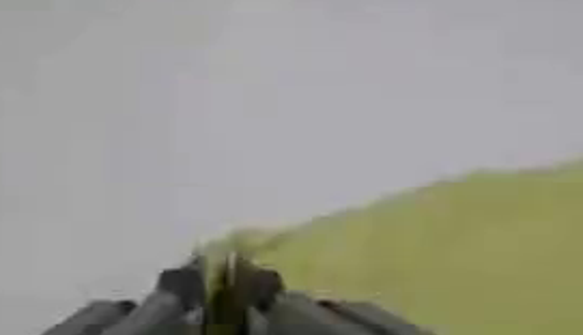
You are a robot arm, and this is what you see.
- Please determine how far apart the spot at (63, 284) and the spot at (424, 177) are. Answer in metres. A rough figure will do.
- Approximately 0.14 metres.
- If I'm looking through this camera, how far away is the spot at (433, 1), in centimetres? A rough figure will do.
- Looks like 43 centimetres.
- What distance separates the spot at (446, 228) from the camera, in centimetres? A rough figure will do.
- 27 centimetres from the camera.
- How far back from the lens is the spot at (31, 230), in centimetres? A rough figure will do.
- Roughly 25 centimetres from the viewpoint.
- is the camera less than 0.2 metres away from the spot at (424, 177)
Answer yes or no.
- No.
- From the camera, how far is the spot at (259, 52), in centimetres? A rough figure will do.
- The spot at (259, 52) sits about 37 centimetres away.
